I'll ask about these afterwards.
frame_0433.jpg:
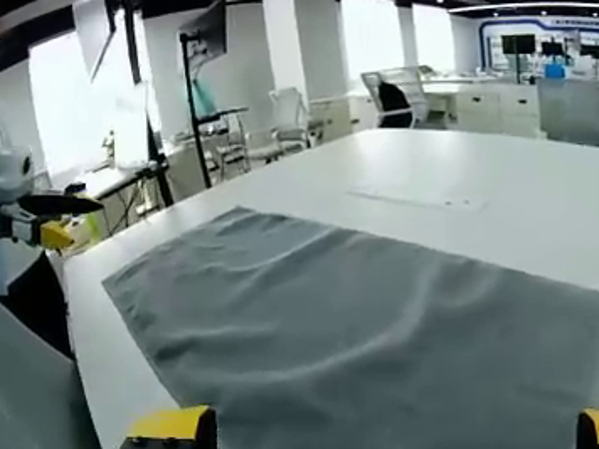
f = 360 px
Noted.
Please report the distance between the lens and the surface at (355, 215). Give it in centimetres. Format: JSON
{"answer_cm": 59}

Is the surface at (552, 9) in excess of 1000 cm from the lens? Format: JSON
{"answer": false}

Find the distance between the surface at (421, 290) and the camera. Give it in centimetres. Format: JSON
{"answer_cm": 36}

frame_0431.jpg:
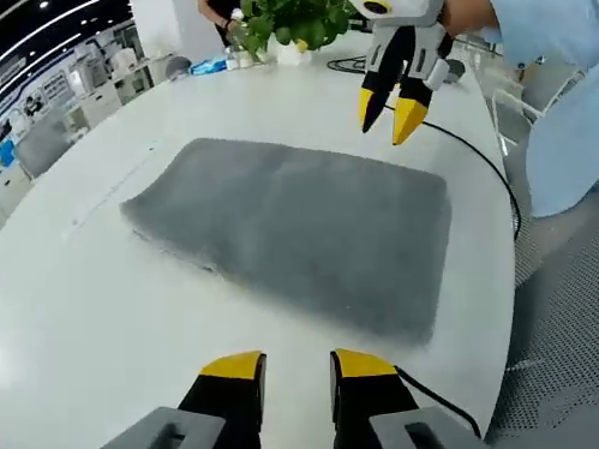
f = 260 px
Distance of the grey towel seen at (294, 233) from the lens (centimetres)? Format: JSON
{"answer_cm": 24}

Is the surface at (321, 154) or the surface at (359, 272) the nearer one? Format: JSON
{"answer": "surface at (359, 272)"}

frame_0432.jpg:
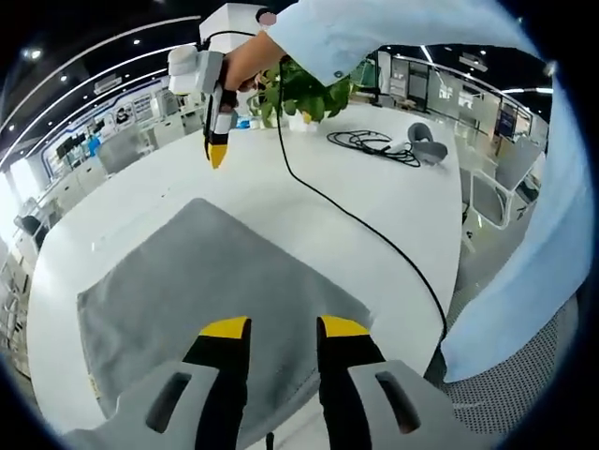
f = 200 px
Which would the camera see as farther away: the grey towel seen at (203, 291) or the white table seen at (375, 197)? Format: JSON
{"answer": "white table"}

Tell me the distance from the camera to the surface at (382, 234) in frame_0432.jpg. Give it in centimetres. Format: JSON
{"answer_cm": 28}

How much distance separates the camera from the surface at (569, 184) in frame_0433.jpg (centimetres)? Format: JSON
{"answer_cm": 53}

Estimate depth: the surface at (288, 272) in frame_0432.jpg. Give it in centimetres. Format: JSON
{"answer_cm": 24}

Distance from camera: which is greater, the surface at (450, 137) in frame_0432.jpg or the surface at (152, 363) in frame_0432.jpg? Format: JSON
{"answer": "surface at (450, 137) in frame_0432.jpg"}

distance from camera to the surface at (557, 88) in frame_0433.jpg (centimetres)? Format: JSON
{"answer_cm": 180}

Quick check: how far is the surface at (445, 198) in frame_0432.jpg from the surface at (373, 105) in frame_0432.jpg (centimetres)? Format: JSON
{"answer_cm": 134}

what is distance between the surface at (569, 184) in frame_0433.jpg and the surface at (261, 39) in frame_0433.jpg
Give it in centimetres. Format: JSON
{"answer_cm": 543}

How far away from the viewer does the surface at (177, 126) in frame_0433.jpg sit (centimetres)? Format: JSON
{"answer_cm": 486}

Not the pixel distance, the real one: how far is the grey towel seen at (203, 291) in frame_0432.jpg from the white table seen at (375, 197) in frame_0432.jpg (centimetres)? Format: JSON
{"answer_cm": 33}

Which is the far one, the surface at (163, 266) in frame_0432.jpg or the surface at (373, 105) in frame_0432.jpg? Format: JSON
{"answer": "surface at (373, 105) in frame_0432.jpg"}

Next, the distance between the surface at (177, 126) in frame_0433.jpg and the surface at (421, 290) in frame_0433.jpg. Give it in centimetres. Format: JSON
{"answer_cm": 512}

